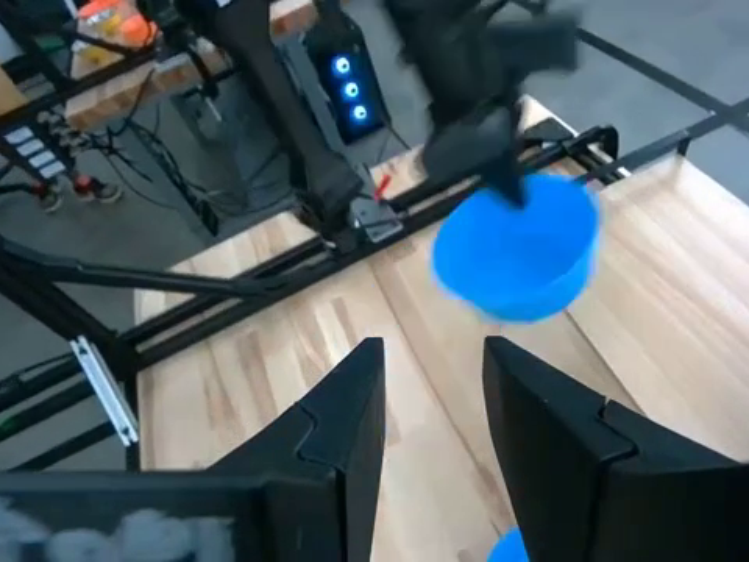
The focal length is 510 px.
In 3D, how far are the fingertips from the plain blue mini bowl at (512, 252)?
(1) 0.296 metres (2) 0.535 metres
Answer: 1
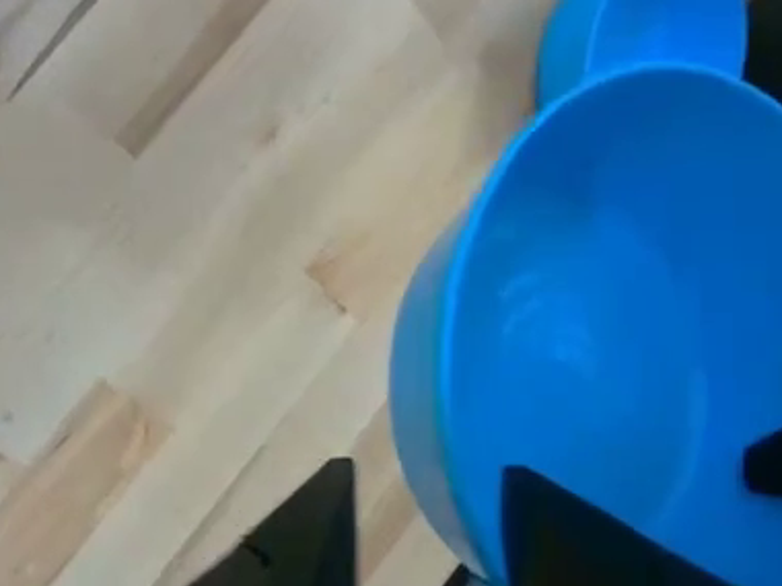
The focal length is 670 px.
In 3D, how far are the fingertips from the plain blue mini bowl at (606, 33)?
(1) 1.013 metres (2) 0.585 metres (3) 1.754 metres (4) 0.338 metres
Answer: 4
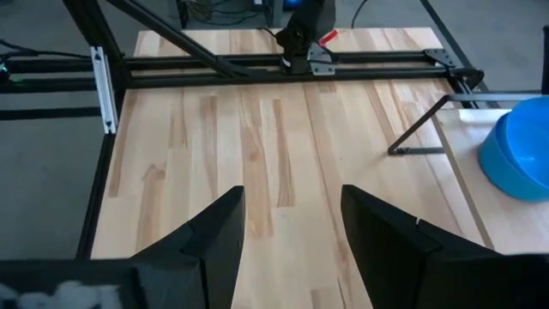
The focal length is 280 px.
In 3D, how far are the fingertips from the plain blue mini bowl at (509, 178)?
(1) 0.065 metres (2) 0.113 metres (3) 0.194 metres (4) 0.334 metres
Answer: 4
